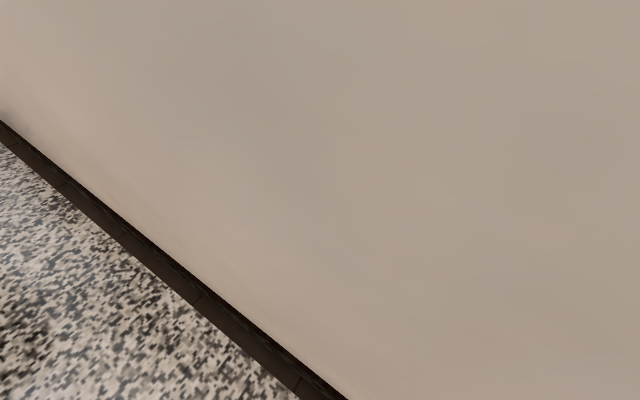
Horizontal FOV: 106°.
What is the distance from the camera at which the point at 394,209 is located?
0.258ft

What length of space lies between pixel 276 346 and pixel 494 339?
1.07 metres

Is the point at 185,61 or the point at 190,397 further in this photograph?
the point at 190,397

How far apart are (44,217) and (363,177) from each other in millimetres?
538

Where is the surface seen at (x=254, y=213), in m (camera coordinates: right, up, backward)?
(-0.036, -0.007, -0.134)

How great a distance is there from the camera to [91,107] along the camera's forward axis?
174 mm

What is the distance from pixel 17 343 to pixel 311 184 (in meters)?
0.42

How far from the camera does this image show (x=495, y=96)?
0.05 metres

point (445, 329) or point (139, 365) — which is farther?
point (139, 365)

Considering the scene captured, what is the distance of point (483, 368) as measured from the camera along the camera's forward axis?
10.3cm

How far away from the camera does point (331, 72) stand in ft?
0.21

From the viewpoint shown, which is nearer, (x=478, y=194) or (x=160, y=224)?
(x=478, y=194)

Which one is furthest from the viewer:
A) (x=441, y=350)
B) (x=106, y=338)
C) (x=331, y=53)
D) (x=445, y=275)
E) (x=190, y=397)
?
(x=106, y=338)

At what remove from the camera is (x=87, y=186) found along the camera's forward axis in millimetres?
405

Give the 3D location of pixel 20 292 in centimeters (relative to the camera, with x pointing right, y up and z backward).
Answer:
(-38.0, -11.7, -31.0)

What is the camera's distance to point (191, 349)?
29.6 cm

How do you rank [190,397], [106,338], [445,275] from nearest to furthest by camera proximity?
[445,275]
[190,397]
[106,338]

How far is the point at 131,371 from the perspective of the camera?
0.901 ft

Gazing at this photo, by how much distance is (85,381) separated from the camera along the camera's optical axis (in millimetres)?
264

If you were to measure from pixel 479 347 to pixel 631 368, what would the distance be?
0.128 ft

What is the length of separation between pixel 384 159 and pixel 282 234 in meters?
0.08

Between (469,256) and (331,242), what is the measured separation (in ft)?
0.18

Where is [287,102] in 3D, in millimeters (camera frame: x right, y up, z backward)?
(-10, 30, -76)
